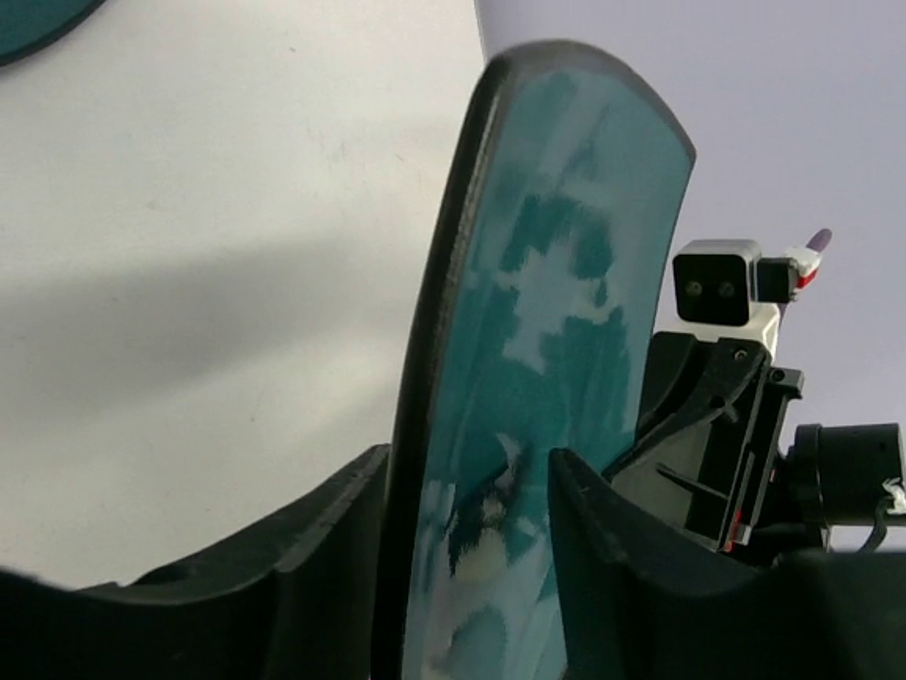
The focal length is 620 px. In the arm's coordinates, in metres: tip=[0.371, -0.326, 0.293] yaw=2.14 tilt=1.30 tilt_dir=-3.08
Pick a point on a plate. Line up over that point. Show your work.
Plate: at (526, 394)
Going straight down, the gripper lands at: (473, 456)
Error right in the picture ≈ 0.001 m
Error up in the picture ≈ 0.014 m
Picture right, in the arm's axes = (cos(yaw), sin(yaw)) = (cos(2.14), sin(2.14)) = (-0.539, 0.842)
Picture up, in the arm's axes = (-sin(yaw), cos(yaw)) = (-0.842, -0.539)
Move = error right × picture right + error up × picture up = 0.001 × (-0.539, 0.842) + 0.014 × (-0.842, -0.539) = (-0.012, -0.007) m
Goal = tip + move = (0.371, -0.326) + (-0.012, -0.007) = (0.359, -0.333) m
Length of the move = √((-0.012)² + (-0.007)²) = 0.014 m
Lined up already (within 0.02 m)? 0.014 < 0.02, so yes
